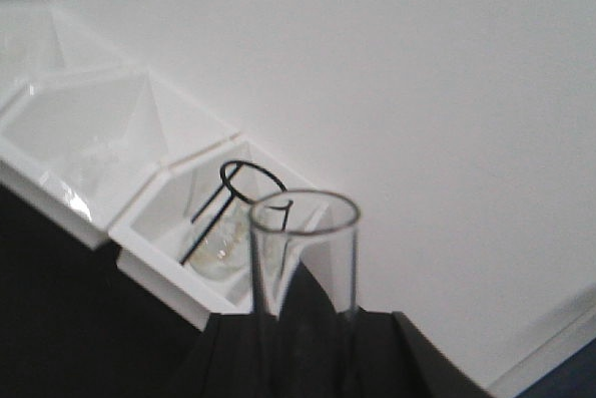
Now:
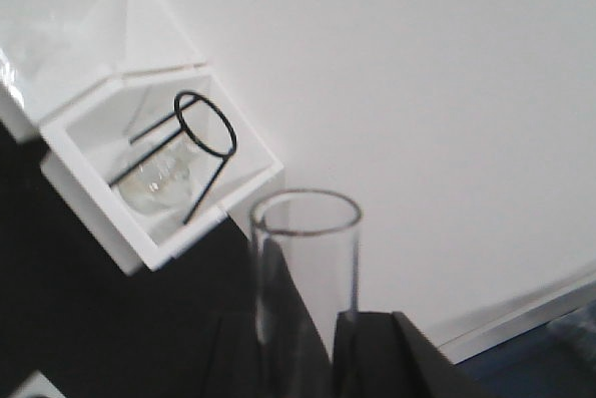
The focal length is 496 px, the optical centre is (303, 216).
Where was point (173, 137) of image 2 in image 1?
[228, 205]
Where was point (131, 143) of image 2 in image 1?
[193, 222]
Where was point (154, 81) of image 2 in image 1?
[197, 160]
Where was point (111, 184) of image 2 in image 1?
[183, 262]
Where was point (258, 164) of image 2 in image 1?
[313, 207]
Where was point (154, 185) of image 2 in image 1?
[221, 253]
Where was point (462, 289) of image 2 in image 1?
[560, 268]
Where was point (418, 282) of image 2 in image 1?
[510, 275]
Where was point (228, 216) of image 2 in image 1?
[301, 265]
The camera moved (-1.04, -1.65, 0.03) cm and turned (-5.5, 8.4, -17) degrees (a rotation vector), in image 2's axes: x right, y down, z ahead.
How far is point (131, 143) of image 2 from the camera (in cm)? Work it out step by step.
Same point in image 1: (193, 222)
Lens distortion: small
Corrected for the turn = (193, 222) rotated by (5.5, -8.4, 17) degrees = (124, 129)
Parallax in y = 129 - 143 = -14 px
Pixels from centre = 129 - 216 = -87 px
Depth = (focal length · move down - pixels from centre · move ahead) / parallax = (496 · (-1.65) - (-87) · 0.03) / (-14) = (-818.4 - (-2.61)) / (-14) = -815.79 / (-14) = 58.3 cm
